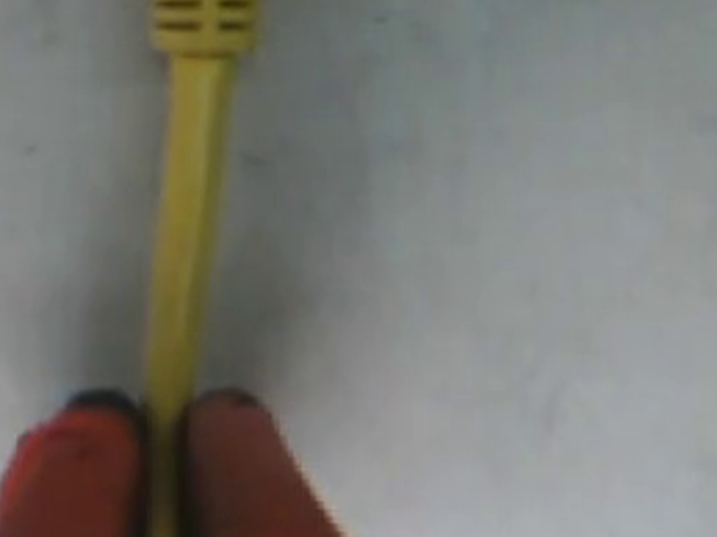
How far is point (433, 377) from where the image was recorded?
0.132m

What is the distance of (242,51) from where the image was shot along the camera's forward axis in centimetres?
12.2

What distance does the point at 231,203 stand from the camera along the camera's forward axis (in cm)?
12.7

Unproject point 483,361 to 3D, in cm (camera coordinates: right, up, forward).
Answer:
(1.1, -0.8, 13.2)

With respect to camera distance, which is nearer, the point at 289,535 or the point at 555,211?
the point at 289,535

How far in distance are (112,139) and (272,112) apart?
0.60 inches

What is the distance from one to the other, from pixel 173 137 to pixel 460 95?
2.7 centimetres

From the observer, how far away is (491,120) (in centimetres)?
12.9

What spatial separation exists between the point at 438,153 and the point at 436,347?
18mm

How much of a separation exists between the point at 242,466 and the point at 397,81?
43 millimetres

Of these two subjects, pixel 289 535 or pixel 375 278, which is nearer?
pixel 289 535

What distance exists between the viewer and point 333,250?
0.129m

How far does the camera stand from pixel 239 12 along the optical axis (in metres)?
0.117

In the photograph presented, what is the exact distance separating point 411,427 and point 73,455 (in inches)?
1.62

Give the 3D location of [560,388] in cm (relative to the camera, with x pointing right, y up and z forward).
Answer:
(1.8, -1.1, 13.4)

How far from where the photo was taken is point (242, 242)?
5.04 inches

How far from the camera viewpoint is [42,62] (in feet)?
0.403

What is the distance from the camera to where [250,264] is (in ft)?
0.421

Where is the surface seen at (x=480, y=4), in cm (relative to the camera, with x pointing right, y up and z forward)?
(1.1, 2.4, 12.7)
